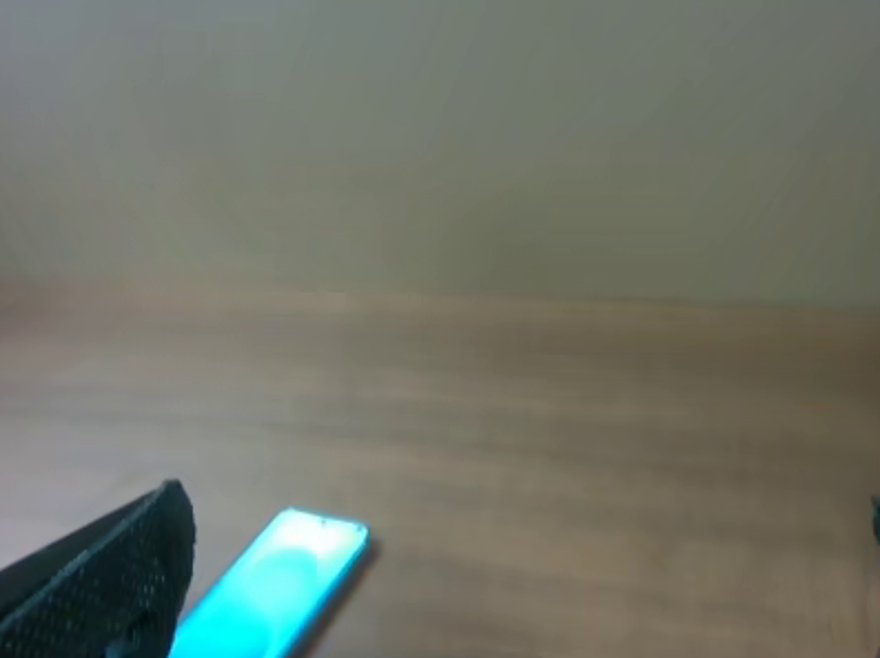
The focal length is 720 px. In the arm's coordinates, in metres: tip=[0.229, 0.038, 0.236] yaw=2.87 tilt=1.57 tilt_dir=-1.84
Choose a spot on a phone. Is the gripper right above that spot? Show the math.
Phone: pixel (244, 628)
Going straight down, the gripper lands: below the picture
Offset right in the picture: about -0.175 m
Offset up in the picture: about 0.187 m
Picture right, in the arm's axes = (cos(yaw), sin(yaw)) = (cos(2.87), sin(2.87)) = (-0.963, 0.268)
Picture up, in the arm's axes = (-sin(yaw), cos(yaw)) = (-0.268, -0.963)
Move = offset right * picture right + offset up * picture up = -0.175 * (-0.963, 0.268) + 0.187 * (-0.268, -0.963) = (0.118, -0.227) m
Target = tip + move = (0.229, 0.038) + (0.118, -0.227) = (0.347, -0.189) m
Length of the move = sqrt(0.118^2 + (-0.227)^2) = 0.256 m
Lined up (within 0.02 m)? 0.256 >= 0.02, so no
